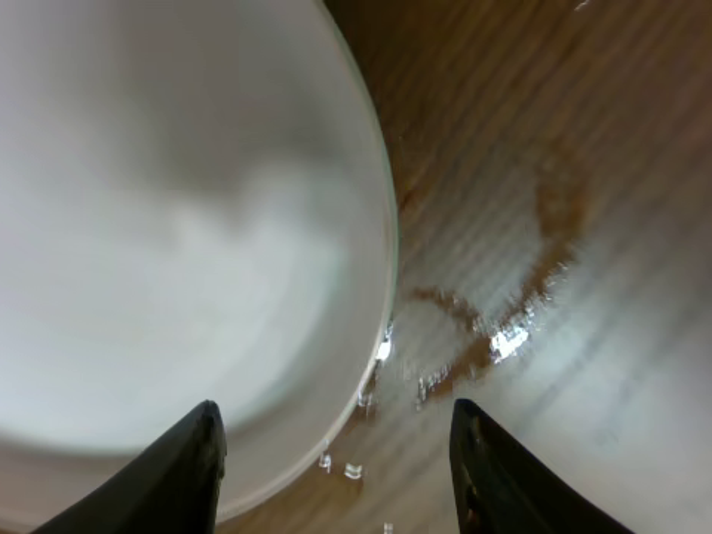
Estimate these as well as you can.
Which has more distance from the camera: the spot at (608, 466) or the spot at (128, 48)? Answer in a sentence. The spot at (608, 466) sits farther back.
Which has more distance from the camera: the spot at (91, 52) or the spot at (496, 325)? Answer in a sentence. The spot at (496, 325) sits farther back.
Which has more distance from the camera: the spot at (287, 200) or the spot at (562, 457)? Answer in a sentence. The spot at (562, 457) sits farther back.
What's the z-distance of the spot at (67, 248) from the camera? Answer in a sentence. The depth is 13.5 centimetres.
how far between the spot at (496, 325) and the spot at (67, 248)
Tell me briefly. 12.5 centimetres
